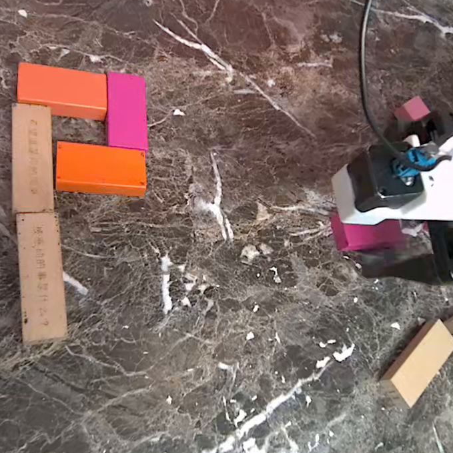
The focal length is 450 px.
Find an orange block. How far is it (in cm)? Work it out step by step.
Pixel: (94, 169)
Opposite edges: (56, 166), (145, 172)
Span in the image = √((145 - 56)² + (172 - 166)²) = 89 px
Physical span ≈ 6.0 cm
Distance from the camera = focal length · physical span / span in the image = 450 · 6.0 / 89 = 30.3 cm
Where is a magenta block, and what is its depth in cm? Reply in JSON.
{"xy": [125, 116], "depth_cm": 32.9}
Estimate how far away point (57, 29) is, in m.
0.351
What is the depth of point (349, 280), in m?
0.371
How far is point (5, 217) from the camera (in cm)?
29.1
